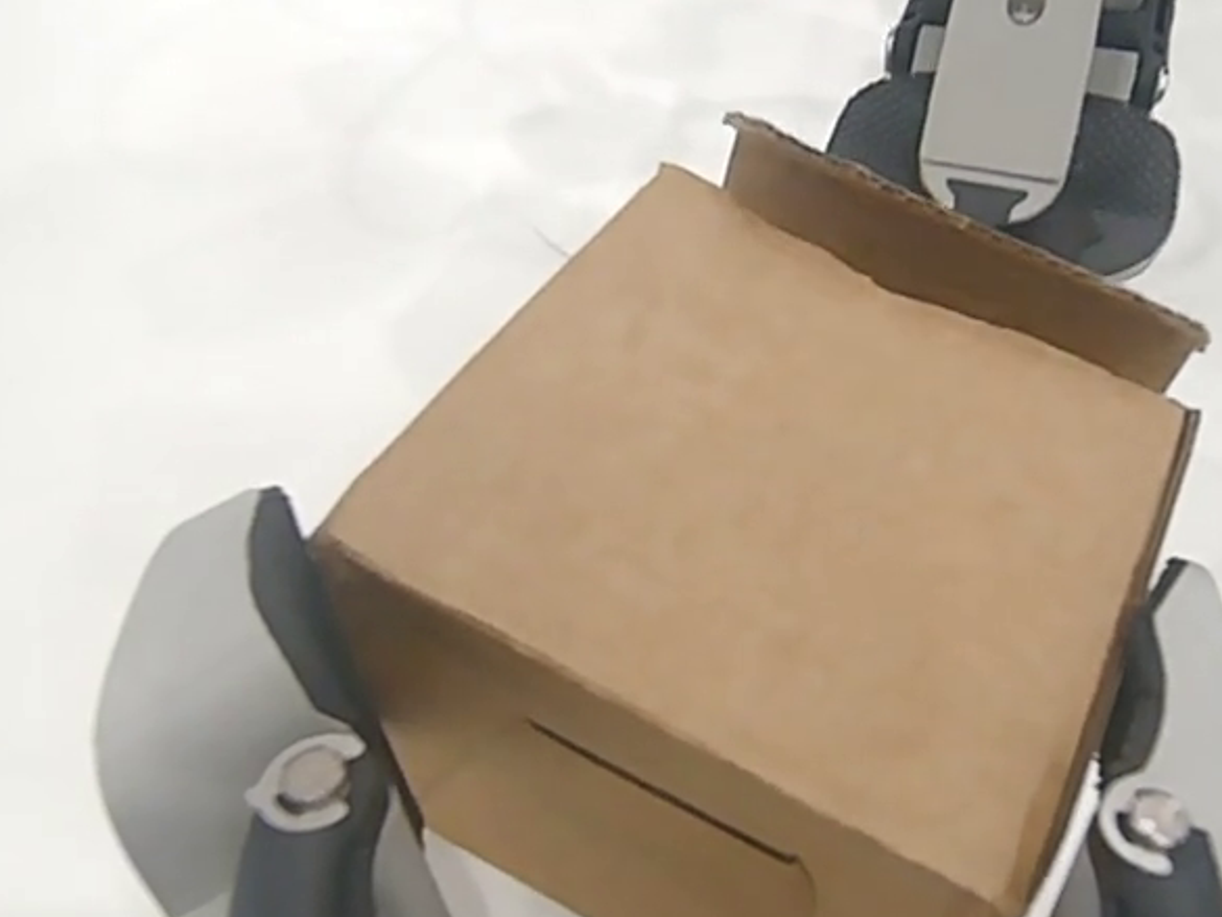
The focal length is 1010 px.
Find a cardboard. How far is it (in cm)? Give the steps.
Location: (740, 592)
Endpoints: (424, 409), (1100, 729)
Size in pixels = sqrt((1100 - 424)^2 + (729 - 409)^2) = 748 px
True size: about 7.9 cm
Depth = focal length * true size / size in pixels = 1010 * 7.9 / 748 = 10.7 cm
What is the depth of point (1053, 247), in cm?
16.6
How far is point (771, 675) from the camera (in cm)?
9.6
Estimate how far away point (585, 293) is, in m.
0.125
